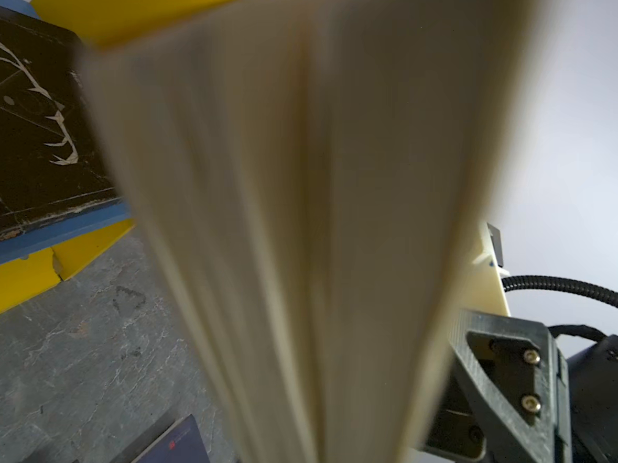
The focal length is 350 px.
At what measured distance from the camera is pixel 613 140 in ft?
1.897

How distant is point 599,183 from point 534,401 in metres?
0.584

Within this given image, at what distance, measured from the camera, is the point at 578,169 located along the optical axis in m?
0.592

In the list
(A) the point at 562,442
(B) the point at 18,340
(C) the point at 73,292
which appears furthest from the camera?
(C) the point at 73,292

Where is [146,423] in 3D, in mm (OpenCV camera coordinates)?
(-166, 182, 365)

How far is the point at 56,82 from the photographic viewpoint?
0.814 feet

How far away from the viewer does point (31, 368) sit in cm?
29.6

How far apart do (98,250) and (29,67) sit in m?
0.170

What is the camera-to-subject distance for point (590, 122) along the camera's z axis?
578 mm

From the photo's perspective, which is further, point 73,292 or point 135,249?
point 135,249

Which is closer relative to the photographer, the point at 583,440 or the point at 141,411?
the point at 583,440

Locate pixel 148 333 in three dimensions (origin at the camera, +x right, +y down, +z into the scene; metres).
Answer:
(-0.192, 0.113, 0.422)

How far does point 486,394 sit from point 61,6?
39.6 centimetres

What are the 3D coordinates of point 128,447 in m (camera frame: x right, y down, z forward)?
(-0.170, 0.188, 0.336)

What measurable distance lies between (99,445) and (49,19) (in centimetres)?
35.0

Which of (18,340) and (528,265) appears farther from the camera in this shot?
(528,265)

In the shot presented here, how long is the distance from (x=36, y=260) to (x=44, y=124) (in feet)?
0.555

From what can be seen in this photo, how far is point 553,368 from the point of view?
173mm

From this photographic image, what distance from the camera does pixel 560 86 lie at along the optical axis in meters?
0.576

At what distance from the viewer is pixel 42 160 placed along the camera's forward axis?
0.206 m

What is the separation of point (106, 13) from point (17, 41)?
79 mm

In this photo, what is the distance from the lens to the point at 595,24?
21.87 inches

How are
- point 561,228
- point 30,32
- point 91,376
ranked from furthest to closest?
point 561,228 > point 91,376 > point 30,32
